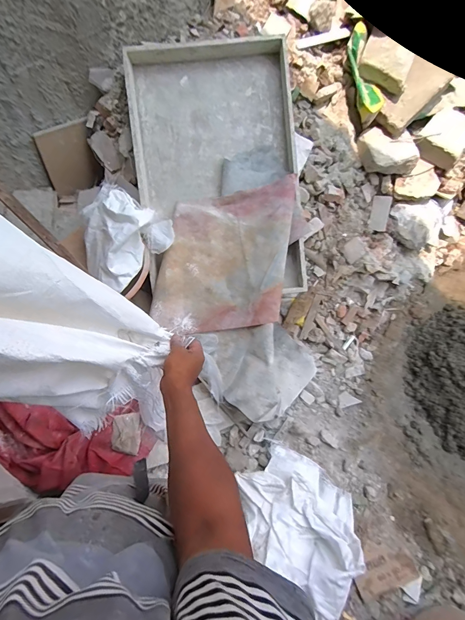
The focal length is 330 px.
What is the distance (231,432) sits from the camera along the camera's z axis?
4.254 feet

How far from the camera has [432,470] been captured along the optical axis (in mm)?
1358

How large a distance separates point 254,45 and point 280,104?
0.223 metres

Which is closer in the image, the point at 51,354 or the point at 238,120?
the point at 51,354

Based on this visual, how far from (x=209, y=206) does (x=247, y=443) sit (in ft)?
3.148

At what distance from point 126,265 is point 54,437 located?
0.666 metres

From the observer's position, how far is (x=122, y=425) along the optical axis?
118.2 cm

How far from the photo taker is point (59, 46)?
1.137 metres

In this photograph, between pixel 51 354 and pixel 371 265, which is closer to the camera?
pixel 51 354

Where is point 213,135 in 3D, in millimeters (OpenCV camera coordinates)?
(-76, -699, 1306)

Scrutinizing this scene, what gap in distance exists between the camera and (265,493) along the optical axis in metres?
1.189

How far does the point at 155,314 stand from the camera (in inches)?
48.15

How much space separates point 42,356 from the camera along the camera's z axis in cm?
44.1

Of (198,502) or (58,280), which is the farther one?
(58,280)

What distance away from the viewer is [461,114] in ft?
4.638

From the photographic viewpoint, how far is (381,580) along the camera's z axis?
44.36 inches

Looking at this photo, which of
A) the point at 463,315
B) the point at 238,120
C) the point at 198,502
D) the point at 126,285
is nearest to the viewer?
the point at 198,502

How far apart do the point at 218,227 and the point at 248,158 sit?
11.87 inches

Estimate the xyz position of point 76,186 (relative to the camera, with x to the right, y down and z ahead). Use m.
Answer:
(-0.694, -0.552, 1.449)

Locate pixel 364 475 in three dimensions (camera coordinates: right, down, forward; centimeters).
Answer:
(53.0, 66.4, 130.5)

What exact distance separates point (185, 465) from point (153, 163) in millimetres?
1229

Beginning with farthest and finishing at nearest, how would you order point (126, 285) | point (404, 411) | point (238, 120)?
point (404, 411) > point (238, 120) > point (126, 285)

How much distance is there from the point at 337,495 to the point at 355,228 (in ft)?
3.706
